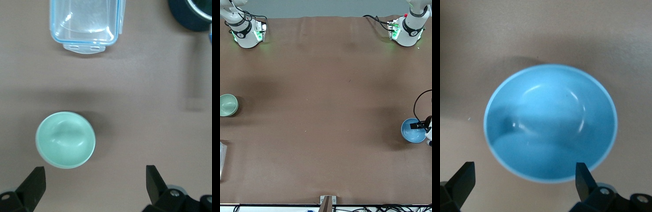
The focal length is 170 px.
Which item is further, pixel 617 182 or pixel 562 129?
pixel 617 182

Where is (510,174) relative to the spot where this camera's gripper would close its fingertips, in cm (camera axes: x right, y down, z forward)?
(-3.3, 3.6, 8.5)

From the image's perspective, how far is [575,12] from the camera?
0.18m

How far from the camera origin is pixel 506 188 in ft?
0.84

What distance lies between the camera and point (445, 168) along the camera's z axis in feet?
0.79

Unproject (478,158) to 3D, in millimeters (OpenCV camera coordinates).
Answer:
(-96, 74, 237)

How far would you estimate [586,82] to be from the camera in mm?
192

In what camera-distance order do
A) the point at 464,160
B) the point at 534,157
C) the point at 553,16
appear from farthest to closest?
the point at 464,160, the point at 534,157, the point at 553,16

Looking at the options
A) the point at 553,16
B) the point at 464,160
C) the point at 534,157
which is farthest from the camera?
the point at 464,160

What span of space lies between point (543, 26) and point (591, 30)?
5.1 centimetres

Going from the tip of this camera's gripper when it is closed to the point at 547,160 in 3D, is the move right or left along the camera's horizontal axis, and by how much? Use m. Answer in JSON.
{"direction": "right", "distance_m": 0.022}

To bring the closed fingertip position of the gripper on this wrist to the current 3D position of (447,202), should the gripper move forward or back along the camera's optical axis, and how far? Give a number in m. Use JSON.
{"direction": "back", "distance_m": 0.078}

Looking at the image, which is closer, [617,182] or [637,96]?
[637,96]

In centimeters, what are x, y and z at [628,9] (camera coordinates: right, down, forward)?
(8.3, -9.7, 17.8)

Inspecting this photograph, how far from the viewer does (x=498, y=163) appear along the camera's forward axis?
24.0 cm

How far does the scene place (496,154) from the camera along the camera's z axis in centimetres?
18.4

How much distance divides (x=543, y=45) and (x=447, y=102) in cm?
13.7

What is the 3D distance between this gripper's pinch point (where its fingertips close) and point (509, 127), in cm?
6.1

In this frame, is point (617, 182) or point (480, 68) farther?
point (617, 182)

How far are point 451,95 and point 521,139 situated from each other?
103 millimetres

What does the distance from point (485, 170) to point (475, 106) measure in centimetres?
10.1

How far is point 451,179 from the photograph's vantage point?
115 mm

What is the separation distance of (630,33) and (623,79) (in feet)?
0.16

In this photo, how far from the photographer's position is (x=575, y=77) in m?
0.19

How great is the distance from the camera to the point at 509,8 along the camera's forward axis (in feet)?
0.57

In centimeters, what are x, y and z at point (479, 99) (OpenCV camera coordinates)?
(-8.3, -0.8, 20.6)

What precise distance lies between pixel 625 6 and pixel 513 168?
0.675 ft
